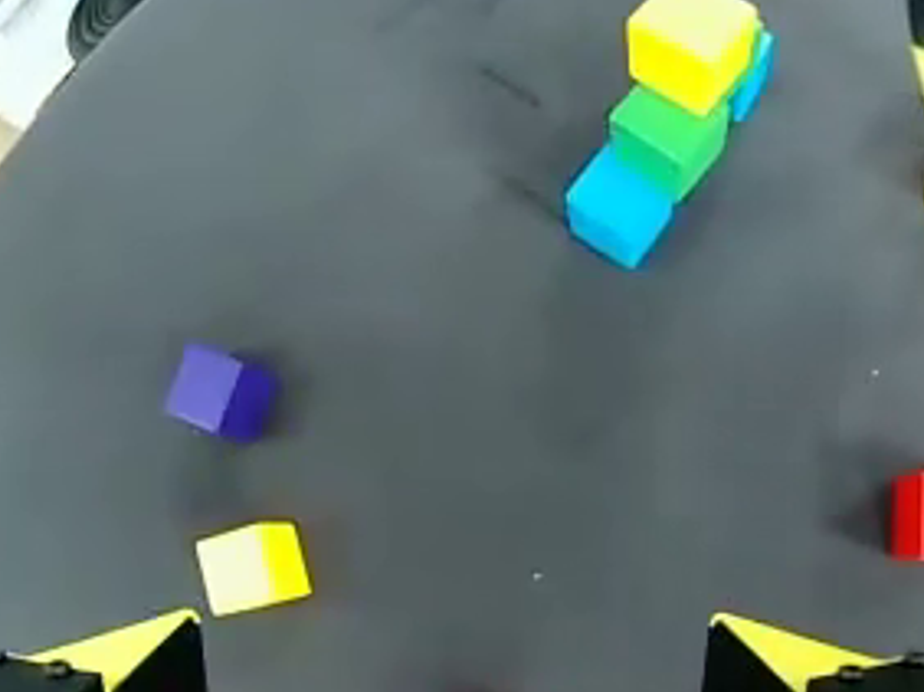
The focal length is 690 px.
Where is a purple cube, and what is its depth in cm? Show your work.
Position in the image: (217, 391)
Edge pixels: (210, 435), (237, 354)
Size in pixels = sqrt((237 - 210)^2 + (435 - 354)^2) = 85 px
Real size: about 3.4 cm
Distance from the camera = focal length * real size / size in pixels = 690 * 3.4 / 85 = 27.6 cm
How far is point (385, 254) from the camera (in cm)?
28.8
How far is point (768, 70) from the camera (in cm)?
26.2
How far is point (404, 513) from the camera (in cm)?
26.3
